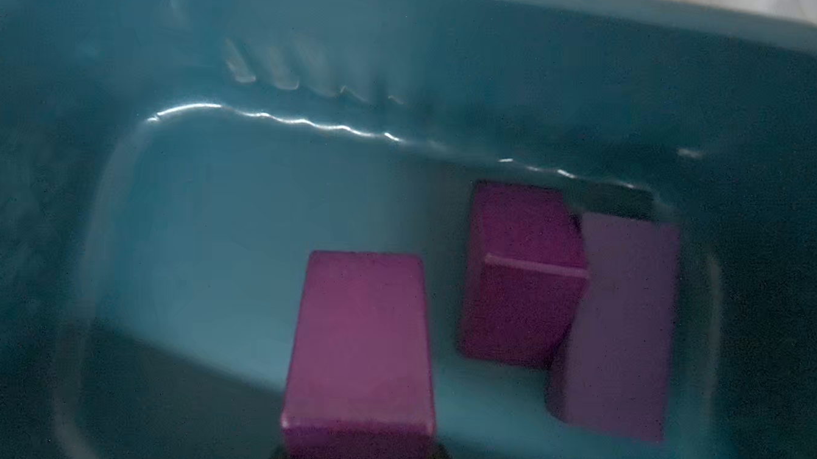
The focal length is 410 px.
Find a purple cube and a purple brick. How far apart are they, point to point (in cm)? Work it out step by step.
Purple cube: at (357, 405), depth: about 8.2 cm
Purple brick: at (609, 371), depth: about 11.9 cm
Offset across the image: about 7.3 cm
Depth offset = 11.9 - 8.2 = 3.7 cm
Total distance = sqrt(offset across the image^2 + depth offset^2) = sqrt(7.3^2 + 3.7^2) = 8.2 cm
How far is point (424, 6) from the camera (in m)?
0.095
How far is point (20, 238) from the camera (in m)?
0.134
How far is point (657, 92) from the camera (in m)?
0.101
